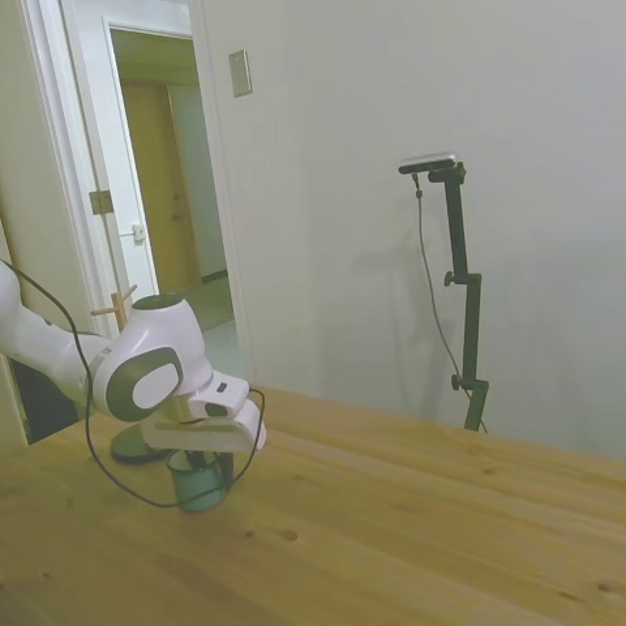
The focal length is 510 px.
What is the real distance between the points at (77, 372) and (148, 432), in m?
0.189
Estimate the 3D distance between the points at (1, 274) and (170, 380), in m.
0.241
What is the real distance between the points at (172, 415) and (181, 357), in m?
0.100
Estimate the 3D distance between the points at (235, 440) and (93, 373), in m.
0.233
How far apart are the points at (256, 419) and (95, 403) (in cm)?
22.6
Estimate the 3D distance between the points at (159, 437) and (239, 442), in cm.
13.6
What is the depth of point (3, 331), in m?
0.515
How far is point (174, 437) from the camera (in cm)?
78.6
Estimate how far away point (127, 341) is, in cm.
64.6
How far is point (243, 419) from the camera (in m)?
0.716
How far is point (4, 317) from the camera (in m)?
0.500
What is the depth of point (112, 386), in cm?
61.1
